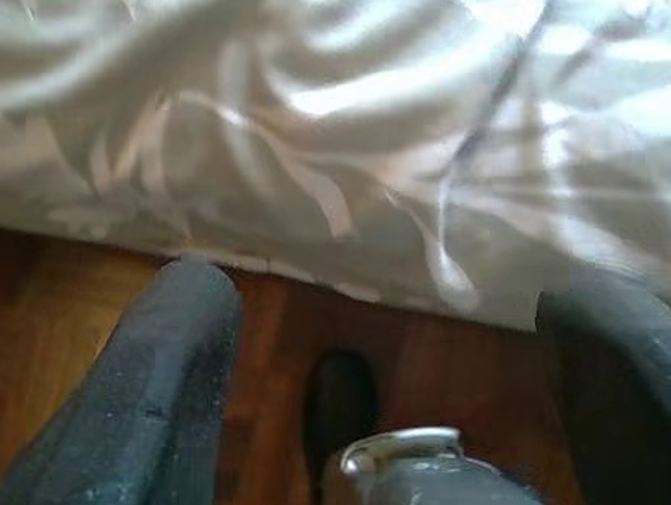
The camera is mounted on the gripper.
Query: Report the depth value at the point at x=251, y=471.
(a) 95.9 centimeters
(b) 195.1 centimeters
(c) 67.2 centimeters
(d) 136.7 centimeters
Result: c
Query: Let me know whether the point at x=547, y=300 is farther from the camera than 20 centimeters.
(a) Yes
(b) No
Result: b
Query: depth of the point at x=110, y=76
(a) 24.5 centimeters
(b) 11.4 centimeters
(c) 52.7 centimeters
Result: a
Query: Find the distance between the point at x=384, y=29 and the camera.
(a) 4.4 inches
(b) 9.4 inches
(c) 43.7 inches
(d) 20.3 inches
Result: b
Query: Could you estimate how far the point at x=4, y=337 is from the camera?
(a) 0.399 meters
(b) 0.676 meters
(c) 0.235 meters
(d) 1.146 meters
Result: b
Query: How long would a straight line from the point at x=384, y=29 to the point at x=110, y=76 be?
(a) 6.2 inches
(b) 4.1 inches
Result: b
